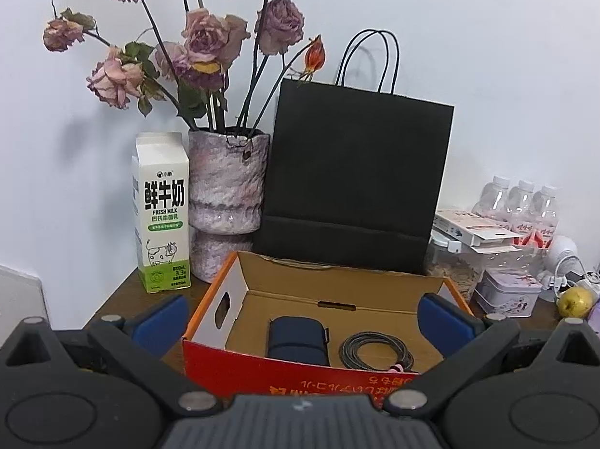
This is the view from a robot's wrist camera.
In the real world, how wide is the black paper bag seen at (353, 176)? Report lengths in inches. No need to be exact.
~10 in
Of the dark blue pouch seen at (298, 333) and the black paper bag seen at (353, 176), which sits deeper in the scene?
The black paper bag
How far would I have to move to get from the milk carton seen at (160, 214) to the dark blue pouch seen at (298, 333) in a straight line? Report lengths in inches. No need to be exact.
~10 in
